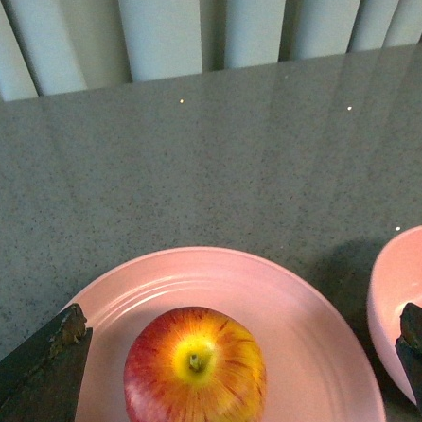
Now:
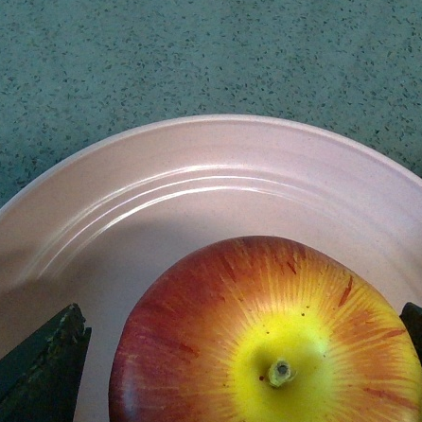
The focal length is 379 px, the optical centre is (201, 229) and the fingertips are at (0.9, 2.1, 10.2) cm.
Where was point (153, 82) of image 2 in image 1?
[146, 228]
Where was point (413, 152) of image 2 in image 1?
[305, 257]
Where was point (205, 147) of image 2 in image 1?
[175, 265]
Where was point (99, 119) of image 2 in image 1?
[114, 253]
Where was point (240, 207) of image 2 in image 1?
[197, 298]
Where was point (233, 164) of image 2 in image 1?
[191, 274]
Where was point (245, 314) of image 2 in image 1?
[179, 336]
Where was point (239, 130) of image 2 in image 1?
[193, 255]
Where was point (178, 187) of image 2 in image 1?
[161, 289]
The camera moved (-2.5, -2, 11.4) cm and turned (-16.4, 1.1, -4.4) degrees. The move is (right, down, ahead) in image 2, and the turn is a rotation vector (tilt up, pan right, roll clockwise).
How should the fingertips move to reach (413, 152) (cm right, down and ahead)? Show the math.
Same point in image 1: (305, 257)
Lens distortion: small
Without the rotation = (305, 257) rotated by (16.4, -1.1, 4.4) degrees = (301, 155)
Parallax in x = 301 − 413 = -112 px
Pixels from centre = 301 − 201 = 100 px
Depth = (focal length × move right − pixels from centre × move ahead) ÷ parallax = (379 × (-2.5) − 100 × 11.4) ÷ (-112) = (-947.5 − 1140) ÷ (-112) = -2087.5 ÷ (-112) = 18.6 cm
Right of the camera = (x − centre x) × depth ÷ focal length = (413 − 201) × 18.6 ÷ 379 = 10.4 cm
Down from the camera = (y − centre y) × depth ÷ focal length = (152 − 229) × 18.6 ÷ 379 = -3.8 cm
From the fingertips = (right, down, depth) − fingertips = (10.4, -3.8, 18.6) − (0.9, 2.1, 10.2) = (9.5, -5.9, 8.4) cm
Between the fingers? no
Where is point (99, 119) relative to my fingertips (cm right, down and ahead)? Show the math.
Same point in image 1: (114, 253)
Lens distortion: small
Without the rotation = (114, 253) rotated by (16.4, -1.1, 4.4) degrees = (107, 136)
Parallax in y = 136 − 119 = 17 px
Pixels from centre = 136 − 229 = -93 px
Depth = (focal length × move down − pixels from centre × move ahead) ÷ parallax = (379 × (-2) − (-93) × 11.4) ÷ 17 = (-758 − (-1060.2)) ÷ 17 = 302.2 ÷ 17 = 17.8 cm
Right of the camera = (x − centre x) × depth ÷ focal length = (99 − 201) × 17.8 ÷ 379 = -4.8 cm
Down from the camera = (y − centre y) × depth ÷ focal length = (119 − 229) × 17.8 ÷ 379 = -5.2 cm
From the fingertips = (right, down, depth) − fingertips = (-4.8, -5.2, 17.8) − (0.9, 2.1, 10.2) = (-5.7, -7.3, 7.6) cm
Between the fingers? no
